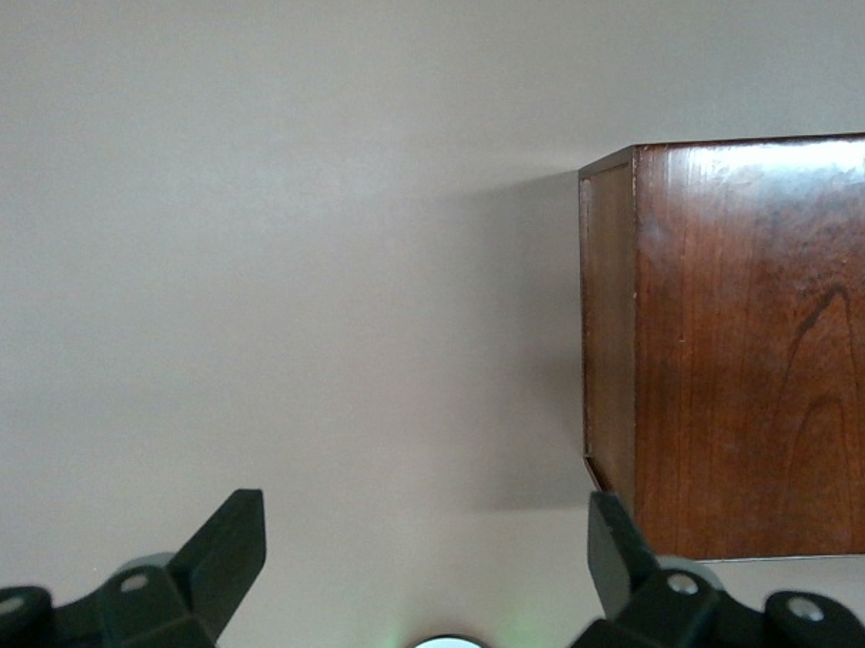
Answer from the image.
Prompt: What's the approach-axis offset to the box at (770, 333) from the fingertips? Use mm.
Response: Around 268 mm to go.

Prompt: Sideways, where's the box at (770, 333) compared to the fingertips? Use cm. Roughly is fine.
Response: Estimate: 25 cm right.

